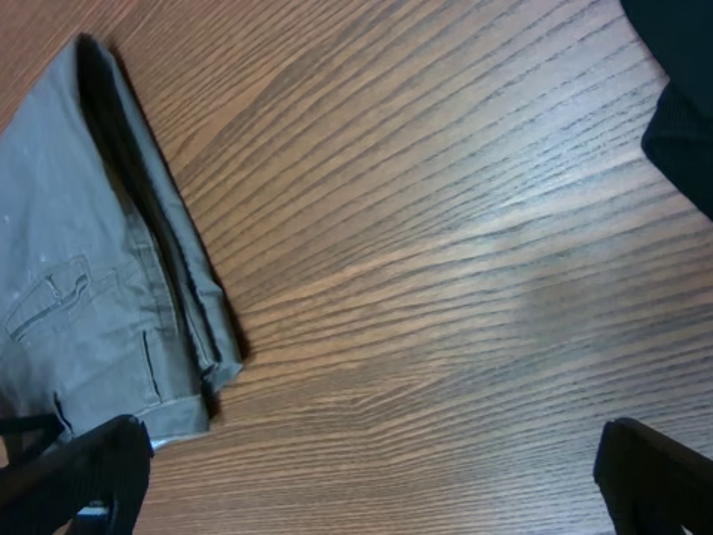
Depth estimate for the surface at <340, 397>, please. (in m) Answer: Depth: 0.290 meters.
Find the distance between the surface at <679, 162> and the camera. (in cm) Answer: Somewhere near 18.6 centimeters.
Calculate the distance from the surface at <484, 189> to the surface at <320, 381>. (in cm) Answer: Close to 15.0 centimeters.
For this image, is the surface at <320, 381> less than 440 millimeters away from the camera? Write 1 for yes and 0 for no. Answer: 1
